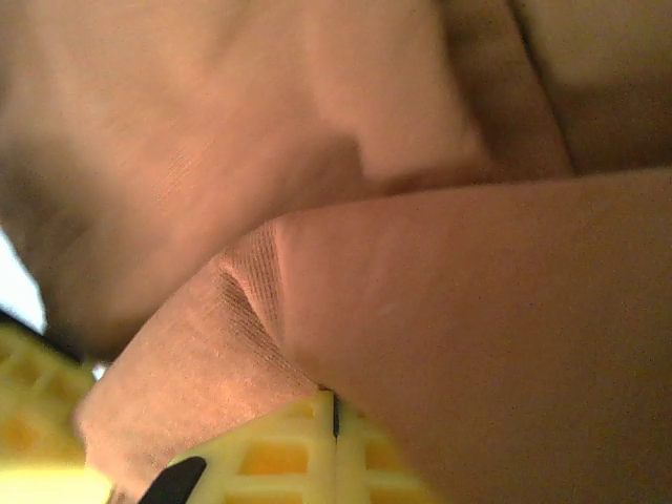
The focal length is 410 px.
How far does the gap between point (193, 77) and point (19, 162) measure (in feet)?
0.33

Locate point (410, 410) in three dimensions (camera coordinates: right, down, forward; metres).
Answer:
(0.013, 0.027, 0.072)

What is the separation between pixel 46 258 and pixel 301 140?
0.12m

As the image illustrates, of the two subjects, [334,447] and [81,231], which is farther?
[81,231]

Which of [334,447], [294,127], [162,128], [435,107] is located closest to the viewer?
[334,447]

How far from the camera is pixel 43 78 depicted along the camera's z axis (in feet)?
0.52

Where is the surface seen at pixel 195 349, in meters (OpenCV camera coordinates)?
(-0.034, 0.023, 0.101)

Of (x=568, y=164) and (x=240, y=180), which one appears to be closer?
(x=568, y=164)

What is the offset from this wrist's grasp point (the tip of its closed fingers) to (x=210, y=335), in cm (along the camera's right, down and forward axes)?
(-3.1, -1.6, 0.6)

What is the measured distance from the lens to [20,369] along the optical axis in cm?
12.7

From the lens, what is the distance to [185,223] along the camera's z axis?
136 mm

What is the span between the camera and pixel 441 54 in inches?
3.36

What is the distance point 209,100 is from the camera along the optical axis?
0.12 metres

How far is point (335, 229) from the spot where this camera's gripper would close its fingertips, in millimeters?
41

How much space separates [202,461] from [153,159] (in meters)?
0.11

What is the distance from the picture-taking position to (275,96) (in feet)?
0.36

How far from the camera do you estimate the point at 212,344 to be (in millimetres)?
100

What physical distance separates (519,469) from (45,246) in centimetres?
17.9

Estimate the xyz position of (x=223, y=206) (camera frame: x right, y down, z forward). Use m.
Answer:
(-0.035, -0.015, 0.127)

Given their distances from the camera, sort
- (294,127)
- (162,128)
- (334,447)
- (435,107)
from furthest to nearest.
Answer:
1. (162,128)
2. (294,127)
3. (435,107)
4. (334,447)

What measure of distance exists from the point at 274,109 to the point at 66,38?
0.310ft

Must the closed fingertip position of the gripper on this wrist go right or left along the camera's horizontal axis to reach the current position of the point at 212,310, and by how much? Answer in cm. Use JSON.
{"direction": "left", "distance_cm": 3.0}

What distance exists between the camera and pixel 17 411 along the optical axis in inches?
4.56

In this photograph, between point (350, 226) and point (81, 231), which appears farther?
point (81, 231)

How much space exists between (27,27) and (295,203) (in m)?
0.13

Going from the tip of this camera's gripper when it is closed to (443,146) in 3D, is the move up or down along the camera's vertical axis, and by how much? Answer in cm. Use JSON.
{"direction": "up", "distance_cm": 5.9}

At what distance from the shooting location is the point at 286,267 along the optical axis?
0.303 ft
